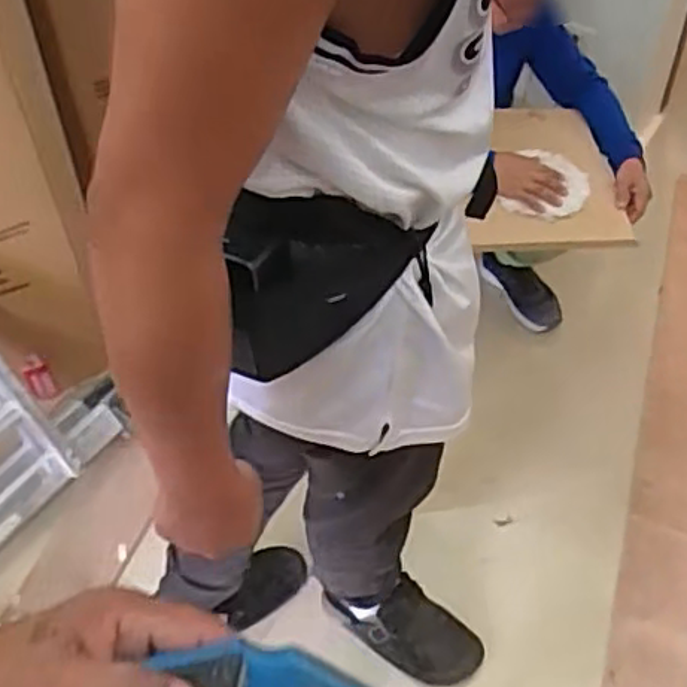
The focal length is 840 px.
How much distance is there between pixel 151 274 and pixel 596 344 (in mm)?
1385

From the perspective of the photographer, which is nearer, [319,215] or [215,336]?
[215,336]

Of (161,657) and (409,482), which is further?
(409,482)

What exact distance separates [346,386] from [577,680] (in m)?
0.86

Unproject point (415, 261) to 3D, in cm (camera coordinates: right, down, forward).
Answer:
(5.8, -6.6, 66.7)

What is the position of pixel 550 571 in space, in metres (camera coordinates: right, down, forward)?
(0.368, 0.395, 1.493)

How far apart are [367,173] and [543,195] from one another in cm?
96.3

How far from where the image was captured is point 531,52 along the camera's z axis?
1.55m

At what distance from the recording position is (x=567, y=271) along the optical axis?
5.895 feet

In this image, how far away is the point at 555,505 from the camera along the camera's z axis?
1.56 m

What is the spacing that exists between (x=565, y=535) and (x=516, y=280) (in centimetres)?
57.4

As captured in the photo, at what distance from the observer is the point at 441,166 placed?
63.5 centimetres

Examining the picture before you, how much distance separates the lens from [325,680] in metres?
0.41

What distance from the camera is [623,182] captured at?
143.9 centimetres

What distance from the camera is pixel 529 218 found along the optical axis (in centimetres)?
142.2

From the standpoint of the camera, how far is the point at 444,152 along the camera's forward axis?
0.62 m

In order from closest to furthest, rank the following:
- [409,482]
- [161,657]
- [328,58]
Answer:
[161,657] → [328,58] → [409,482]

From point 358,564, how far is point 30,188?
77.7 centimetres

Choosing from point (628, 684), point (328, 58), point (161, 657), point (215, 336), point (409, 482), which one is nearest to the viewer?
point (161, 657)

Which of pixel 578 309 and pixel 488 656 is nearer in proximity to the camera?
pixel 488 656

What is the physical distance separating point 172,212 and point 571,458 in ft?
4.18

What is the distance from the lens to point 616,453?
159.1 cm

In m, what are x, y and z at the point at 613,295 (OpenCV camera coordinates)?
(0.589, -0.102, 1.763)
